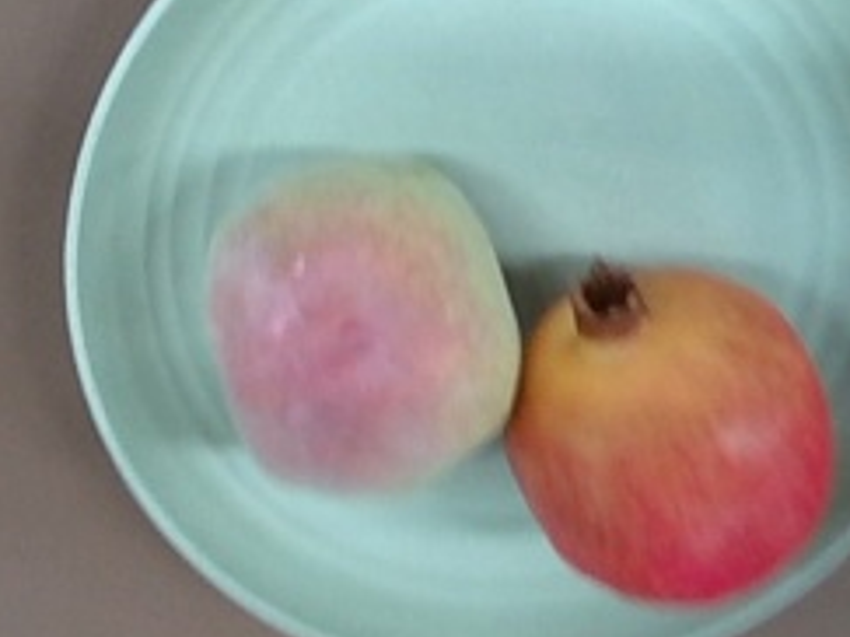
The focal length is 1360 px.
<question>If I push the apple seen at 673,439 from its right side, will it move toward the centre or away from the centre of the photo? Format: JSON</question>
<answer>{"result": "toward the centre"}</answer>
<question>Suppose the photo fades out column by column, beginning on the left. Is the apple seen at 673,439 gone before the middle of the picture? Format: JSON</question>
<answer>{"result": "no"}</answer>
